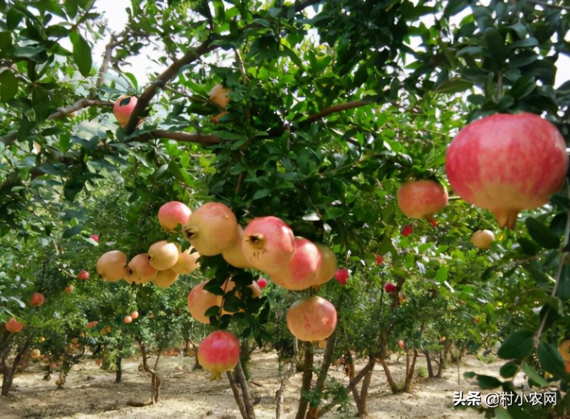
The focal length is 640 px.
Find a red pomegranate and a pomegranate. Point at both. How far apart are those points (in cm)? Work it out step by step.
Red pomegranate: pixel (311, 319), depth ≈ 111.2 cm
Pomegranate: pixel (268, 244), depth ≈ 86.7 cm
Offset across the image ≈ 15.9 cm
Depth offset = 111.2 - 86.7 = 24.5 cm
Distance = sqrt(offset across the image^2 + depth offset^2) = sqrt(15.9^2 + 24.5^2) = 29.2 cm
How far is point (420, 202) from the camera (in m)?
1.120
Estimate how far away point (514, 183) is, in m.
0.694
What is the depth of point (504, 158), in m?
0.692
